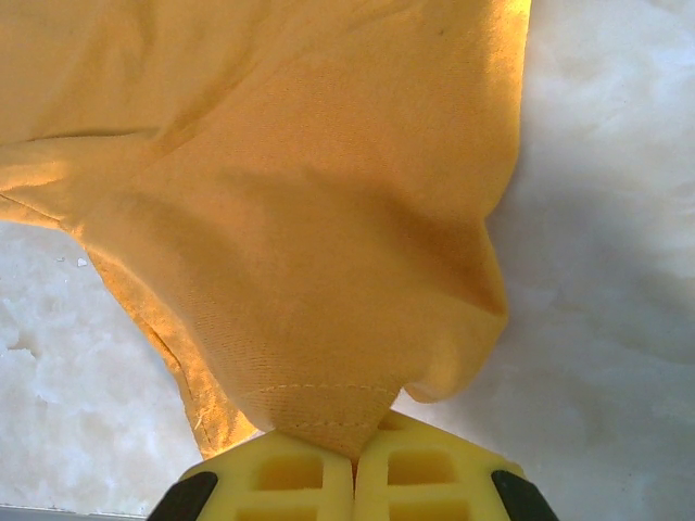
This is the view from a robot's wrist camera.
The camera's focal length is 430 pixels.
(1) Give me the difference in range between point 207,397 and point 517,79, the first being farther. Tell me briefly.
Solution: Estimated 2.4 cm.
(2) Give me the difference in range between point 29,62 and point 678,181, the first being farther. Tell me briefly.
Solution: Estimated 9.9 cm.
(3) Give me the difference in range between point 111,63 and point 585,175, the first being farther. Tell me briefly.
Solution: Estimated 6.6 cm.
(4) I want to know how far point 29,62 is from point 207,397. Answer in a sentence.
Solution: I get 20.1 cm.
